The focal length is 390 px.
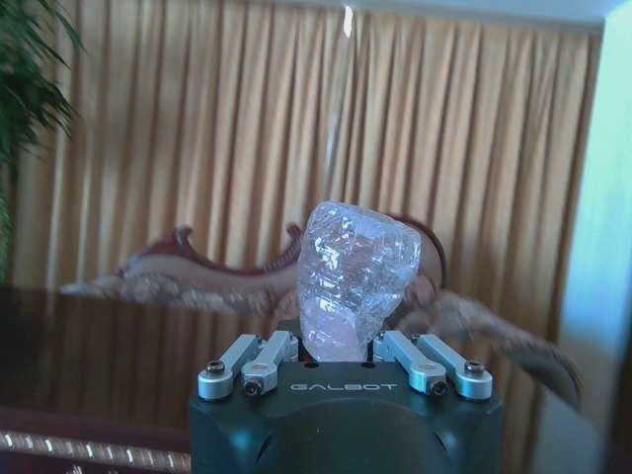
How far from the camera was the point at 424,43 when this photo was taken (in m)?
2.498

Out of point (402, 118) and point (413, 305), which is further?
point (402, 118)

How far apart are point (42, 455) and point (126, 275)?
1701mm

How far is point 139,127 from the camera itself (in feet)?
8.291

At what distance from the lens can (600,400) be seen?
177.4 cm

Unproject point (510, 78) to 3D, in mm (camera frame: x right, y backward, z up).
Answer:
(1292, -2501, 1052)

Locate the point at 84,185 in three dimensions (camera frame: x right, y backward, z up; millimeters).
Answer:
(-1509, -2545, 362)

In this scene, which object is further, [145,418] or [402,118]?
[402,118]

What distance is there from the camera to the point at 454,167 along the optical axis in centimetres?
252.6

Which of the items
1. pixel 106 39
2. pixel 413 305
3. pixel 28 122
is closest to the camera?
pixel 413 305

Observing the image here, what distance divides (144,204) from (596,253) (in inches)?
104.31

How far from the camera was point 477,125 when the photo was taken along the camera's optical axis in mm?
2509

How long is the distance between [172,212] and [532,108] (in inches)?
97.16

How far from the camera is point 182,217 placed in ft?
8.410

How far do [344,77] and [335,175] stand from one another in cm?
63.1

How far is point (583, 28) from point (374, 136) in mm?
1411

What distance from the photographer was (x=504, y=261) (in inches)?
99.39

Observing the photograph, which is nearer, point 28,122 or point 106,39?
point 28,122

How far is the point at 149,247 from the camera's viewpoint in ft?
6.582

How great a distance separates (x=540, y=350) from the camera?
1134mm

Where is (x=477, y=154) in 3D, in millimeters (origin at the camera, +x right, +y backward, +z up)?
(1083, -2518, 557)

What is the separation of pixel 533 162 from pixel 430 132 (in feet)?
2.345

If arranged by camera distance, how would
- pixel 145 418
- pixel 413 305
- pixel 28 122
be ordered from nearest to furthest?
pixel 145 418 → pixel 413 305 → pixel 28 122
